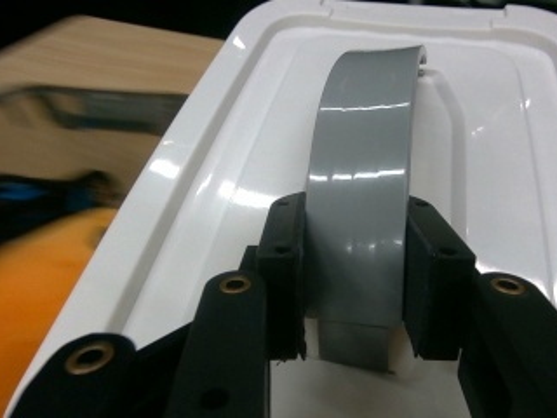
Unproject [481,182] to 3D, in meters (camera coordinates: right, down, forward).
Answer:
(0.087, -0.012, 0.155)

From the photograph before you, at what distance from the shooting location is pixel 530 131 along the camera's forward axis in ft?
0.547

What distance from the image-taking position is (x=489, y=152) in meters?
0.163

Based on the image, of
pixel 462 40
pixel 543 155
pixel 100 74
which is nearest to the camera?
pixel 543 155

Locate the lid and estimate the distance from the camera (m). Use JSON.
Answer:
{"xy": [533, 131], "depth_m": 0.166}

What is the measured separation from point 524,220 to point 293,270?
0.109m

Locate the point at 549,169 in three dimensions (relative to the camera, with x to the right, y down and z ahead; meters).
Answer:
(0.117, -0.017, 0.153)

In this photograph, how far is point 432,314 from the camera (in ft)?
0.244

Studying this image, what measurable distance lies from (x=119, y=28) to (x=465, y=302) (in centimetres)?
68.4

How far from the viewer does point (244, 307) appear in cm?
6.5

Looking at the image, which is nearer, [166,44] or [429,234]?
[429,234]

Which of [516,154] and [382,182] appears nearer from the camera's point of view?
[382,182]

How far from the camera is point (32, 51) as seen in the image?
0.583 m

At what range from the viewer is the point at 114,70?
523 mm

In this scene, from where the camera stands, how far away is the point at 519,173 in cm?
15.4

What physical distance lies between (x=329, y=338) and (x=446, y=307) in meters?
0.036

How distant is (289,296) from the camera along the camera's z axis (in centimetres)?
7.4

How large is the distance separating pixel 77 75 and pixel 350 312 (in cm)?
55.4
